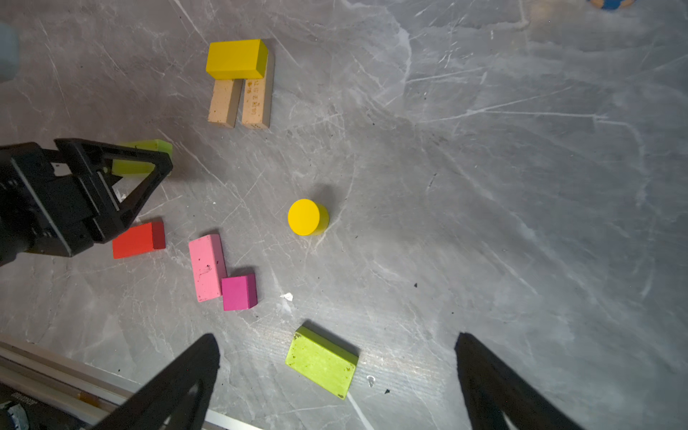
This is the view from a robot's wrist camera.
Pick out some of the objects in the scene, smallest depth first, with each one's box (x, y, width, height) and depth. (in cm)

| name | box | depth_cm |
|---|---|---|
| yellow cylinder | [288, 199, 41, 37] | 20.9 |
| pink rectangular block | [221, 273, 37, 38] | 23.6 |
| yellow rectangular block | [206, 39, 62, 41] | 23.9 |
| pink rectangular block | [189, 234, 38, 68] | 24.7 |
| natural wooden block | [242, 53, 33, 76] | 25.0 |
| natural wooden block | [208, 79, 34, 49] | 26.0 |

